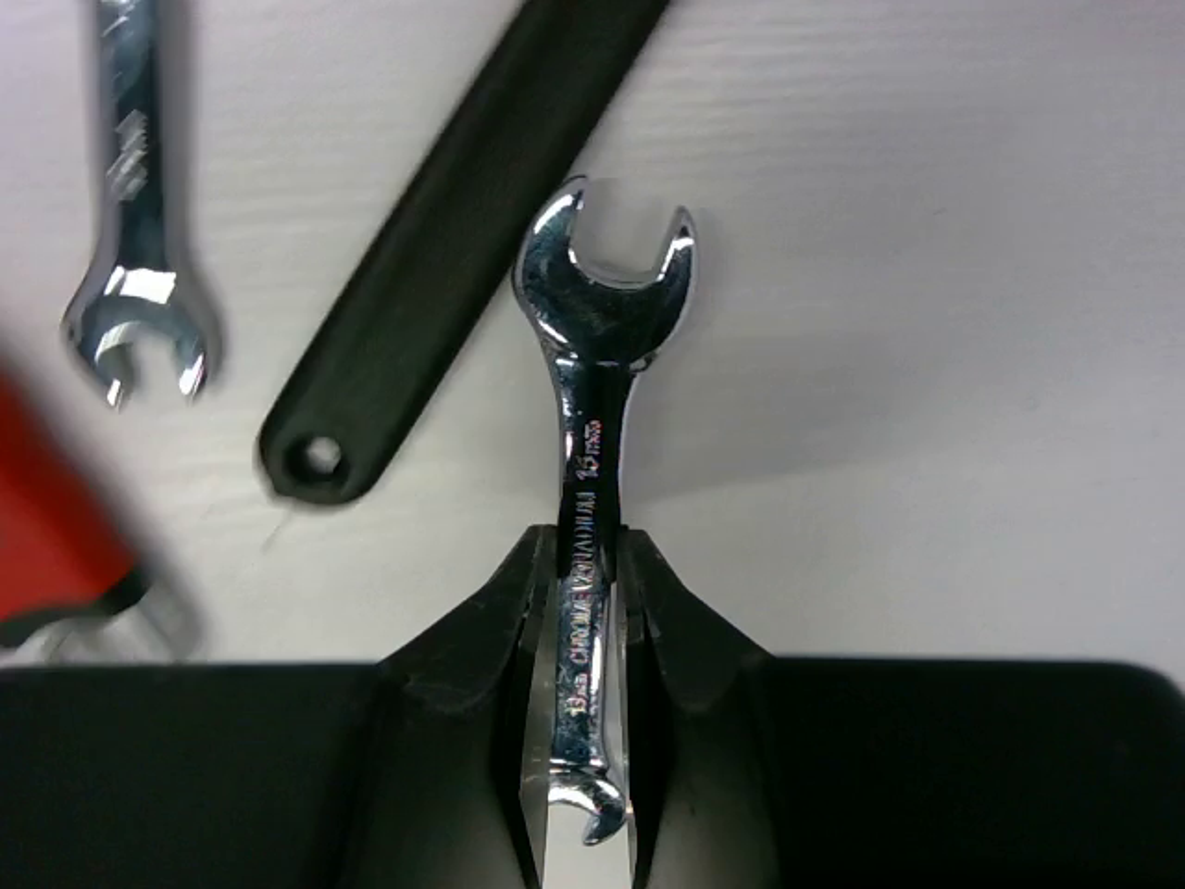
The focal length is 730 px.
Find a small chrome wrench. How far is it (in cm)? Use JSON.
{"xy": [602, 325], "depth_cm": 12.5}
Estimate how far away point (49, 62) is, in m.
0.112
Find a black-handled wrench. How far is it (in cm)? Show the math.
Location: (380, 352)
Endpoints: (398, 201), (507, 268)
Span in the image = √((507 − 398)² + (268 − 201)²) = 128 px
True span ≈ 2.1 cm
Depth = focal length × true span ÷ span in the image = 730 × 2.1 ÷ 128 = 12.0 cm
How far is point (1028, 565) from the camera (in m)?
0.176
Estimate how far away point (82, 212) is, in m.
0.122
